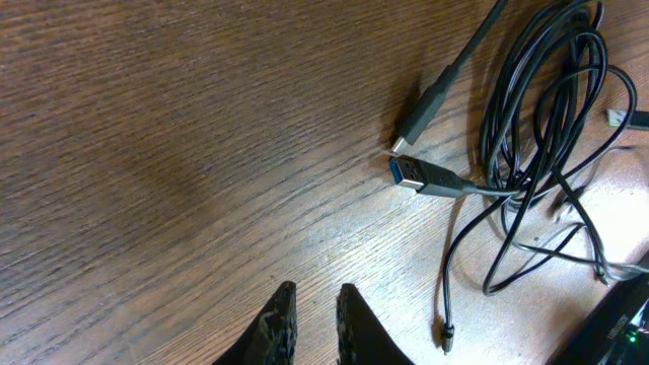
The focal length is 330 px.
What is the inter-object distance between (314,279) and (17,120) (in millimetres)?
108

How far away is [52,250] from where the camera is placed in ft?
0.284

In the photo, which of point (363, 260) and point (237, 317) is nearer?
point (237, 317)

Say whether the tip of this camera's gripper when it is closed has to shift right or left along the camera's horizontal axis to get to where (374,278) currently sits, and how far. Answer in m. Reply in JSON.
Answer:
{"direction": "right", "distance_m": 0.025}

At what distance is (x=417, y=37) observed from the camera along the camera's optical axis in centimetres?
13.2

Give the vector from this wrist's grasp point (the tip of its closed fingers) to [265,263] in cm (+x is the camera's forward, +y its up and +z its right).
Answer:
(2.8, 0.4, -2.2)

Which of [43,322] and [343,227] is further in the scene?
[343,227]

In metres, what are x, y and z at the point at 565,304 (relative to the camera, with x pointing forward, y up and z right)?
(0.335, -0.125, 0.247)

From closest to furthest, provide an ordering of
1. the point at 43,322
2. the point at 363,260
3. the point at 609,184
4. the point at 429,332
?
the point at 43,322 < the point at 363,260 < the point at 429,332 < the point at 609,184

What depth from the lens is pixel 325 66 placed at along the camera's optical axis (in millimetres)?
114

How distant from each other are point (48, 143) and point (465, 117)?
0.163 metres

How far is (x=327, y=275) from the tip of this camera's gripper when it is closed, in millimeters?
48

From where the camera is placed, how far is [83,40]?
78 millimetres

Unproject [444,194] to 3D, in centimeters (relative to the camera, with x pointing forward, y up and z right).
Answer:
(15.9, -0.5, 5.8)

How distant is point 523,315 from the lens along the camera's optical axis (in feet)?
0.925

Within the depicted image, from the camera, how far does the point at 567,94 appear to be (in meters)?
0.195

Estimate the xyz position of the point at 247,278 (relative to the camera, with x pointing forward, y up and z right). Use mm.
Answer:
(122, -35, -29)

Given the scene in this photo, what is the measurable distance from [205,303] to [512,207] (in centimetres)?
18.9

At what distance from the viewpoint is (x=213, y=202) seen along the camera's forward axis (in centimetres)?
10.7

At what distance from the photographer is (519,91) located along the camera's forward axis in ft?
0.550

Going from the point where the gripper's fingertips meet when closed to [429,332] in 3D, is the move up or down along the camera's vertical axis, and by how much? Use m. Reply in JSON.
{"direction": "down", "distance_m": 0.059}

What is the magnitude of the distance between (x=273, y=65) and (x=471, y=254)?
0.168 meters

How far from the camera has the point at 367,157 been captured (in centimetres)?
13.6

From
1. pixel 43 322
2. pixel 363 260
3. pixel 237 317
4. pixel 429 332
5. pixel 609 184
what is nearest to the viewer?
pixel 43 322

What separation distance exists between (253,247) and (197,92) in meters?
0.056

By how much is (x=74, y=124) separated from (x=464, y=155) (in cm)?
16.3

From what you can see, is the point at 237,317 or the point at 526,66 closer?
the point at 237,317
